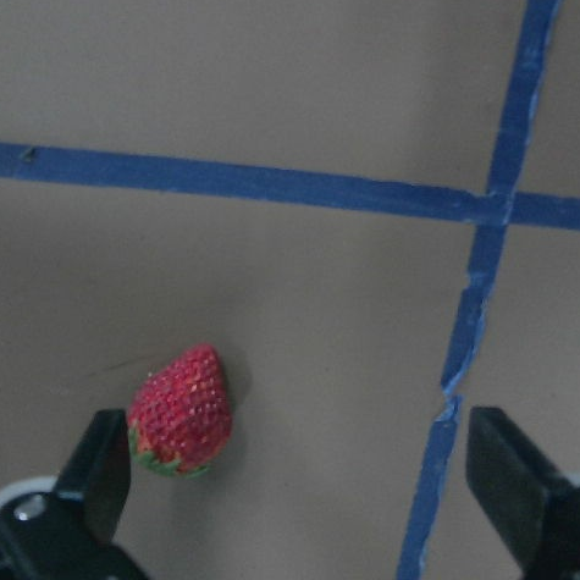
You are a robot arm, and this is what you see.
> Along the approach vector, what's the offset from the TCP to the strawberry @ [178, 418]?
Close to 8 millimetres.
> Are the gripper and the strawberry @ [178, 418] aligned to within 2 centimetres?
no
